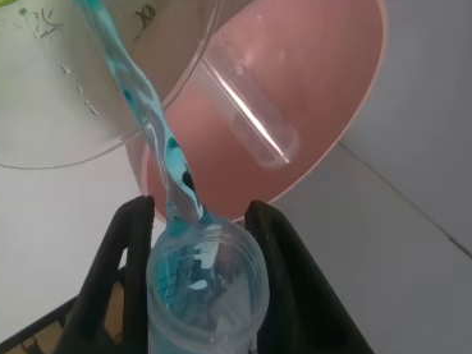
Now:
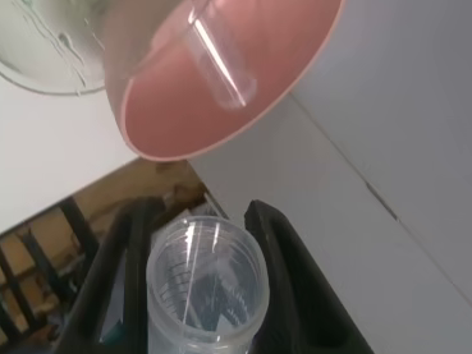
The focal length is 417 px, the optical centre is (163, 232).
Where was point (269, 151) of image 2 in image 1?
[328, 209]
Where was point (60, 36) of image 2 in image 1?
[84, 113]
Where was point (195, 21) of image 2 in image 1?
[223, 82]
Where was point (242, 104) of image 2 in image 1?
[286, 161]
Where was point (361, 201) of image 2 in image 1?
[444, 257]
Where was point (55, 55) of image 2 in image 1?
[81, 132]
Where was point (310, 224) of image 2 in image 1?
[385, 286]
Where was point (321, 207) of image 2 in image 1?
[396, 267]
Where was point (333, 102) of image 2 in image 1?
[393, 151]
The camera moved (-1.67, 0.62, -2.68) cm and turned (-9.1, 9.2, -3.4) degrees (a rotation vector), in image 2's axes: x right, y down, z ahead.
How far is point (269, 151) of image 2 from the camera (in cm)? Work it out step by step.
Match in image 1: (328, 209)
Lens distortion: small
Corrected for the turn = (328, 209) rotated by (9.1, -9.2, 3.4) degrees = (260, 152)
Parallax in x = 260 - 269 = -9 px, too small to triangulate
Depth by eye ~ 50.9 cm
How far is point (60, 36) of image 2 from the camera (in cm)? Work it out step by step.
Match in image 1: (84, 113)
Lens distortion: small
Corrected for the turn = (84, 113) rotated by (9.1, -9.2, 3.4) degrees = (14, 23)
Parallax in x = 14 - 60 = -46 px
Pixels from centre = 14 - 163 = -149 px
Depth = (focal length * move right - pixels from centre * move ahead) / parallax = (417 * (-1.67) - (-149) * (-2.68)) / (-46) = (-696.39 - 399.32) / (-46) = -1095.71 / (-46) = 23.8 cm
